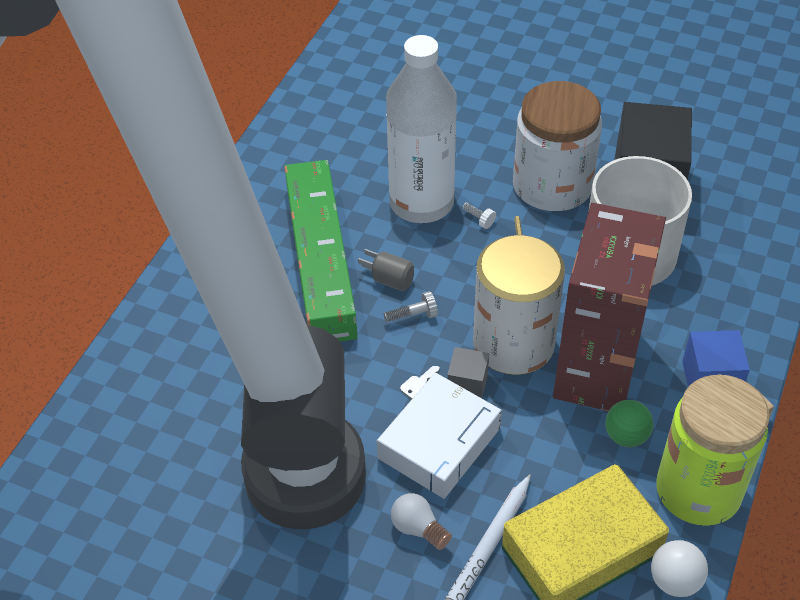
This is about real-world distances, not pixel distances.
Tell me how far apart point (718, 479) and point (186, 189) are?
0.470 m

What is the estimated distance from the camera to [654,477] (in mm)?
1021

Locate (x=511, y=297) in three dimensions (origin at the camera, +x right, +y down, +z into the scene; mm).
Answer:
(92, -2, 1008)

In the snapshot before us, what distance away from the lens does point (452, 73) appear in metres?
1.353

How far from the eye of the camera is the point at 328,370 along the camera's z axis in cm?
91.9

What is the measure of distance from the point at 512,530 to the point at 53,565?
1.204ft

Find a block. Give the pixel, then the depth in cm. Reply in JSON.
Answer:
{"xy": [469, 370], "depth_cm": 105.6}

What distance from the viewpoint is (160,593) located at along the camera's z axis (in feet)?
3.154

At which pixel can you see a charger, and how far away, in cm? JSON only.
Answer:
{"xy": [389, 269], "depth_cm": 113.5}

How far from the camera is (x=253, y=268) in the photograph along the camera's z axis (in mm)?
785

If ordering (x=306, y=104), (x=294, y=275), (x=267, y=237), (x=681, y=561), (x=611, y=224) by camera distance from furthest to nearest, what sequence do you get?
(x=306, y=104) → (x=294, y=275) → (x=611, y=224) → (x=681, y=561) → (x=267, y=237)

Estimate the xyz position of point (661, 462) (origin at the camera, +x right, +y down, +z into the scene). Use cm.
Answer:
(21.1, 13.1, 99.0)

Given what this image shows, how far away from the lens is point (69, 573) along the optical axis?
974 millimetres

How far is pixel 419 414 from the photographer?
3.377ft

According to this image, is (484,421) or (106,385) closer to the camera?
(484,421)

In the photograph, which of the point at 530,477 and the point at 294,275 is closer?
the point at 530,477

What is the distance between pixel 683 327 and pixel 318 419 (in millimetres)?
401

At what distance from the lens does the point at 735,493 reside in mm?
953

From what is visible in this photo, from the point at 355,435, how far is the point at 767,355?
382 mm
